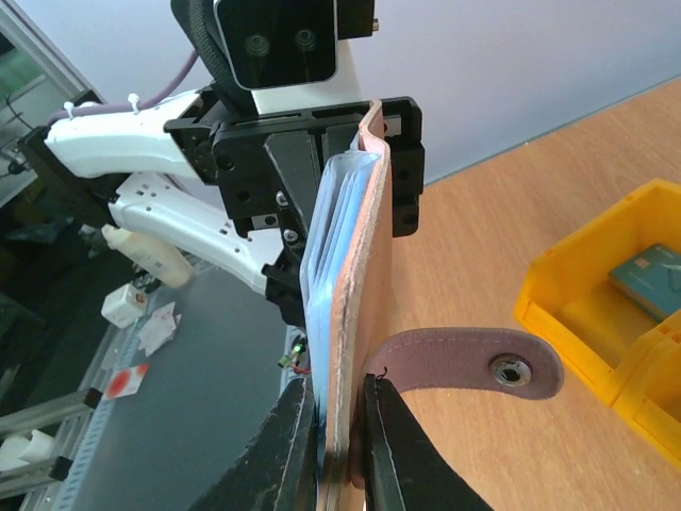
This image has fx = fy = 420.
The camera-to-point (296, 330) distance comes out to 593 mm.
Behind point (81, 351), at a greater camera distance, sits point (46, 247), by 1770 mm.
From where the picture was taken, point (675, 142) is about 498 mm away.
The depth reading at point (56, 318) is 3204 mm.
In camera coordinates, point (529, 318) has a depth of 399 mm.
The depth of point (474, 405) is 405 mm.
